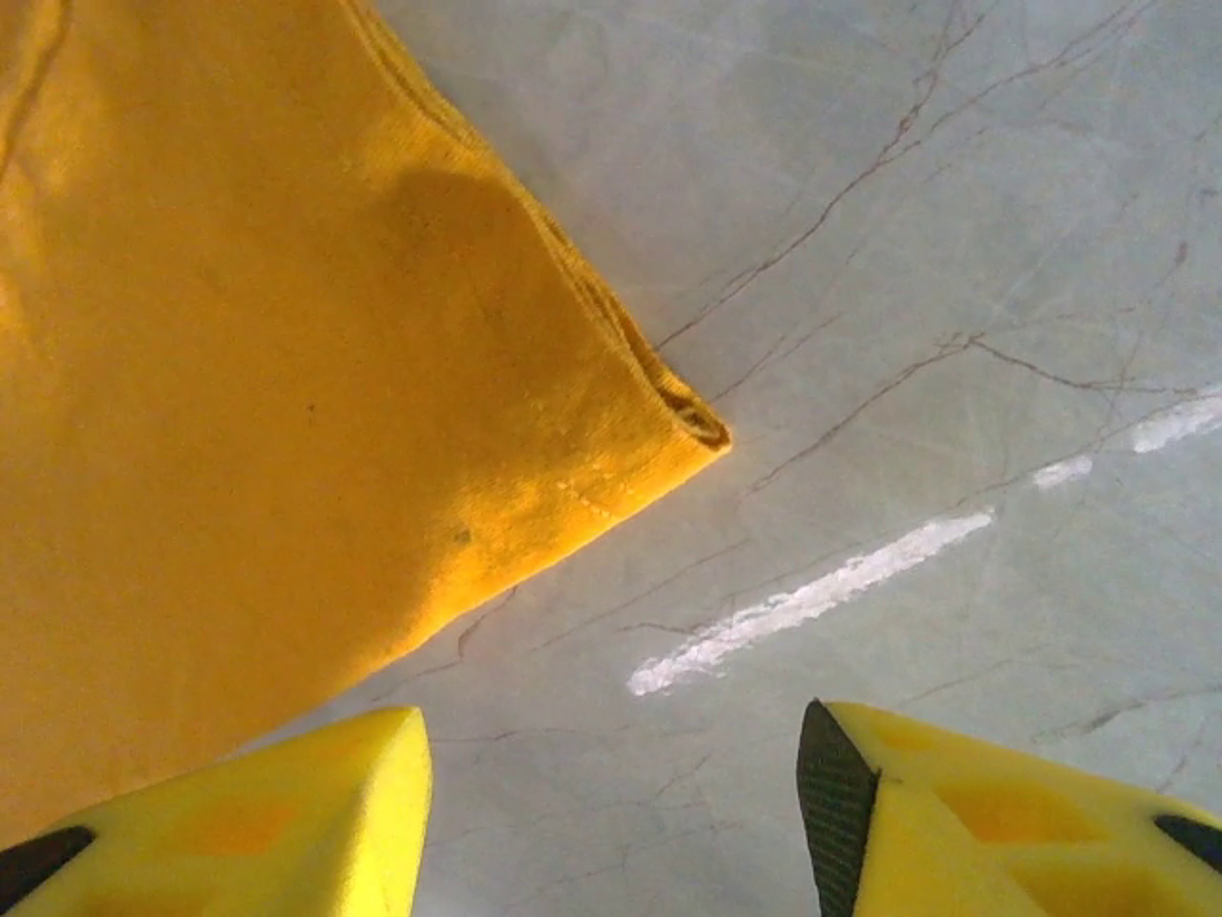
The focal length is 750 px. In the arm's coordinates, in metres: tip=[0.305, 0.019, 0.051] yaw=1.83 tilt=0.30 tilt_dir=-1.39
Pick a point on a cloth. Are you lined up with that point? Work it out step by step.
Cloth: pixel (325, 390)
Where the gripper would land: (685, 563)
Offset right in the picture ≈ -0.064 m
Offset up in the picture ≈ 0.028 m
Picture right, in the arm's axes = (cos(yaw), sin(yaw)) = (cos(1.83), sin(1.83)) = (-0.256, 0.967)
Picture up, in the arm's axes = (-sin(yaw), cos(yaw)) = (-0.967, -0.256)
Move = offset right × picture right + offset up × picture up = -0.064 × (-0.256, 0.967) + 0.028 × (-0.967, -0.256) = (-0.011, -0.069) m
New position = tip + move = (0.305, 0.019) + (-0.011, -0.069) = (0.294, -0.050) m
Length of the move = √((-0.011)² + (-0.069)²) = 0.070 m
Lined up (within 0.02 m)? 0.070 ≥ 0.02, so no
